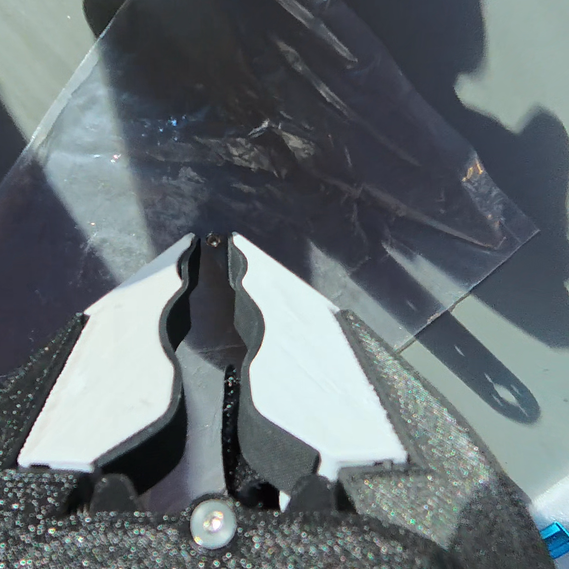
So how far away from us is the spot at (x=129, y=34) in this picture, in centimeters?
12.2 cm.
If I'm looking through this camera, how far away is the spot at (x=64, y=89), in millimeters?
124 mm.
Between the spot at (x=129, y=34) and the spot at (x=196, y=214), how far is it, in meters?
0.065 m.
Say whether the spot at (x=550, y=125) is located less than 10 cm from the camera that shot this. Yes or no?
No.
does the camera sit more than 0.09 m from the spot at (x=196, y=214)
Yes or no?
Yes.
